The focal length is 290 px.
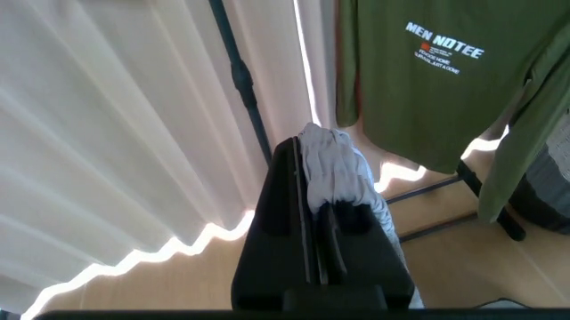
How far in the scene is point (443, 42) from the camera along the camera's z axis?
56.1cm

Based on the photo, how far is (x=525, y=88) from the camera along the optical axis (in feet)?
1.66

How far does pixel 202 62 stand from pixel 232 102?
13.7 centimetres

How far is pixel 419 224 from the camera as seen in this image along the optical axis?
1109 mm

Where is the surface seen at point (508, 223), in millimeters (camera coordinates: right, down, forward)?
(790, 229, 1012)

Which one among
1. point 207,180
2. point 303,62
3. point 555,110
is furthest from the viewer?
point 207,180

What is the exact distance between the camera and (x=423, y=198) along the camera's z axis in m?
1.16

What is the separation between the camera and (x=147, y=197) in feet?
3.04

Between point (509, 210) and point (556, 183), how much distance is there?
0.794 ft

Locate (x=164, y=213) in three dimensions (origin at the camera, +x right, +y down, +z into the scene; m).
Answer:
(-0.419, 0.194, 1.020)

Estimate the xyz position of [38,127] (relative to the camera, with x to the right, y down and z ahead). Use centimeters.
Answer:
(-54.7, -6.9, 64.4)

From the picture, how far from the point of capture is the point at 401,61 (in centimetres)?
65.0

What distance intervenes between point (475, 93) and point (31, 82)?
884 millimetres

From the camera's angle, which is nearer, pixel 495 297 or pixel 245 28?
pixel 245 28

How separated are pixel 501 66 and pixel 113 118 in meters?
0.79

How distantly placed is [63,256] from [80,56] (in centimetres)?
85.4

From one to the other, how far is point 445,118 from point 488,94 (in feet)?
0.38

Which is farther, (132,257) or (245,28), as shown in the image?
(132,257)

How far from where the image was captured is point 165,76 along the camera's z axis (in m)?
0.64

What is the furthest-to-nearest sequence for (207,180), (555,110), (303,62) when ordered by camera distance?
1. (207,180)
2. (303,62)
3. (555,110)

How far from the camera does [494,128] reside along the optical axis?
59.9cm

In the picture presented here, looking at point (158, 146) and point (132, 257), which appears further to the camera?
point (132, 257)

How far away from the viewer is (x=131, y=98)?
25.13 inches
